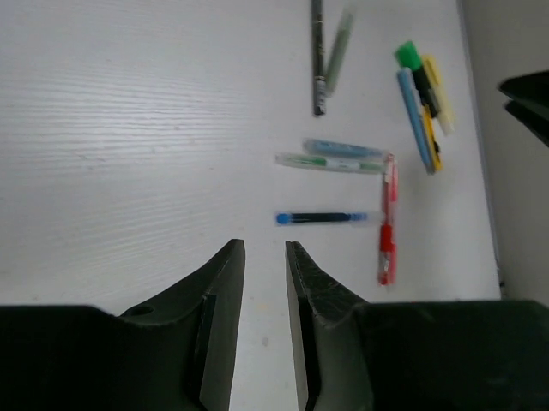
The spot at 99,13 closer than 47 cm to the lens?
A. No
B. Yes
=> B
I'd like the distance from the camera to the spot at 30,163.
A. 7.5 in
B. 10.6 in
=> A
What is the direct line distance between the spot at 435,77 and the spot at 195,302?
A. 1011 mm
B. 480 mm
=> B
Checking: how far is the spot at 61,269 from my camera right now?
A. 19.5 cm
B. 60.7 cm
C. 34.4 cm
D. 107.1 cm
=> A
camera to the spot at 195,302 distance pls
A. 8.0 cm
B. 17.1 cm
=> A
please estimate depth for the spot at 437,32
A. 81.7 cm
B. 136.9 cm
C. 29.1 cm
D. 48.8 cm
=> D
